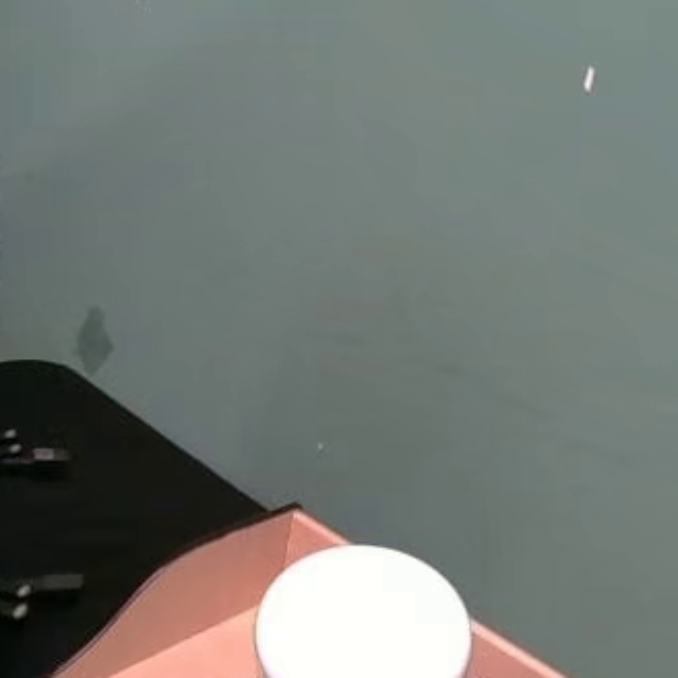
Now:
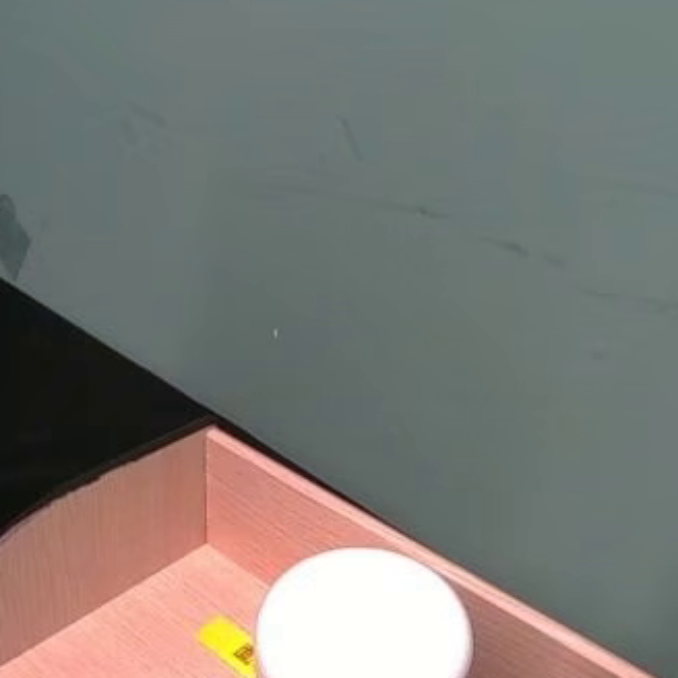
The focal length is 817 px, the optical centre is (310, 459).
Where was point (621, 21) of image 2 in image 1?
[598, 264]
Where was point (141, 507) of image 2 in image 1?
[245, 561]
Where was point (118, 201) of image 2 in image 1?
[200, 328]
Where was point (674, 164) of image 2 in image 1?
[630, 360]
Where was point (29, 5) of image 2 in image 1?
[149, 173]
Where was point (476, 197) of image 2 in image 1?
[491, 364]
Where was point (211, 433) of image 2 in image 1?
[296, 514]
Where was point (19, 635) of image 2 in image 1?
[156, 641]
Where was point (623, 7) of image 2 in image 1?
[600, 255]
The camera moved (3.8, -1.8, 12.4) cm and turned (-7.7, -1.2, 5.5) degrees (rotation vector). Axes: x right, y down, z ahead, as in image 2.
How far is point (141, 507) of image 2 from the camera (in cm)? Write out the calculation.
Same point in image 1: (245, 561)
Lens distortion: small
With the camera's turn undone = (245, 561) rotated by (7.7, 1.2, -5.5) degrees = (267, 456)
Disparity in x = 267 − 141 = 126 px
Pixels from centre = 267 − 310 = -43 px
Depth = (focal length × move right − pixels from centre × move ahead) ÷ disparity = (817 × 3.8 − (-43) × 12.4) ÷ 126 = (3104.6 − (-533.2)) ÷ 126 = 3637.8 ÷ 126 = 28.9 cm
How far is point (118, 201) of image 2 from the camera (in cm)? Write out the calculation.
Same point in image 1: (200, 328)
Lens distortion: small
With the camera's turn undone = (200, 328) rotated by (7.7, 1.2, -5.5) degrees = (197, 224)
Disparity in x = 197 − 118 = 79 px
Pixels from centre = 197 − 310 = -113 px
Depth = (focal length × move right − pixels from centre × move ahead) ÷ disparity = (817 × 3.8 − (-113) × 12.4) ÷ 79 = (3104.6 − (-1401.2)) ÷ 79 = 4505.8 ÷ 79 = 57.0 cm
